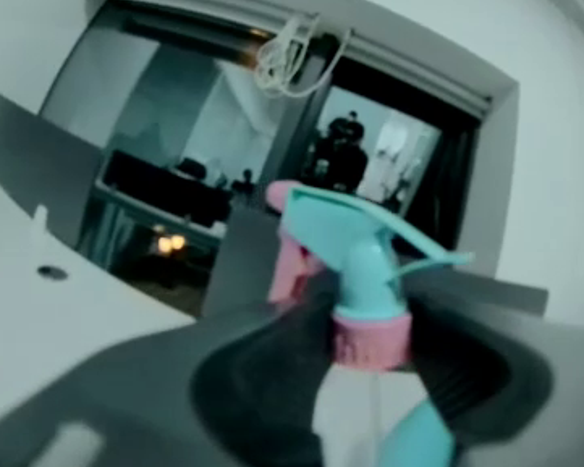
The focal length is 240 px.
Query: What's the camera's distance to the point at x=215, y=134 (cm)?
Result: 111.4
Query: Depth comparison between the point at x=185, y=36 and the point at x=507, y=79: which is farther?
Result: point at x=185, y=36
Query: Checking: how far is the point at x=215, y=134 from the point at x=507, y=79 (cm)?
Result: 130.3
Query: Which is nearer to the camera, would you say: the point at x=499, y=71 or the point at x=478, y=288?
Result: point at x=478, y=288
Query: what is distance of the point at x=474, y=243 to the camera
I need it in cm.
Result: 73.2
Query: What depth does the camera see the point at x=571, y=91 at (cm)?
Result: 53.0
